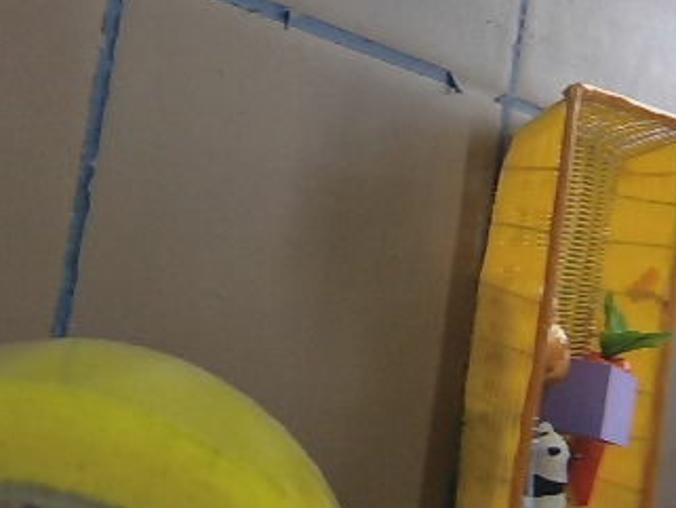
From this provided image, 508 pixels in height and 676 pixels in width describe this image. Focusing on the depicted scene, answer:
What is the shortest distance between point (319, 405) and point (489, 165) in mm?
247

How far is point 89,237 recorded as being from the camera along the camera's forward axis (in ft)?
1.554

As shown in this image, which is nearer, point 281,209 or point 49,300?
point 49,300

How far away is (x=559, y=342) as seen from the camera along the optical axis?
790mm

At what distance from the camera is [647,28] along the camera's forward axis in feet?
3.191

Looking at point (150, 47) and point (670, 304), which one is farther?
point (670, 304)

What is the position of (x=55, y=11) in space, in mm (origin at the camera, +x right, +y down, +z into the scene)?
(-130, -112, 438)

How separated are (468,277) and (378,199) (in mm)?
141

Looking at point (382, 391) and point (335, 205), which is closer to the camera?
point (335, 205)

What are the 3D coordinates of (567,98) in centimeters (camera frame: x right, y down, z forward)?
(16.6, -11.4, 71.7)

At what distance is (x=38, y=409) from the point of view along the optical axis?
0.152m

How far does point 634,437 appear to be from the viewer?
0.962 metres

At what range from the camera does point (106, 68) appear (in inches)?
18.31

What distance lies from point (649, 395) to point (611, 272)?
0.122 meters

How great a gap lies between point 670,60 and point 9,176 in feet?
2.608

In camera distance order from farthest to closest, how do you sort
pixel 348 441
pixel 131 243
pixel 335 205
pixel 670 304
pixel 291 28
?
pixel 670 304 → pixel 348 441 → pixel 335 205 → pixel 291 28 → pixel 131 243

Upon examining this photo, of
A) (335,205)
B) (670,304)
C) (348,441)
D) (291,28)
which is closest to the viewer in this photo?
(291,28)

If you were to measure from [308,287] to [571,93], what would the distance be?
252 mm

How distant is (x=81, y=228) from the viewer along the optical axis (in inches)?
18.49

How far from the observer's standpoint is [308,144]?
595 millimetres

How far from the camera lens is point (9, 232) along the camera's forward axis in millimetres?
438

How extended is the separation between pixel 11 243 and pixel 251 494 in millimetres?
321

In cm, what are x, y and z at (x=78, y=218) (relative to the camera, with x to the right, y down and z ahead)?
(-12.5, -1.7, 46.7)
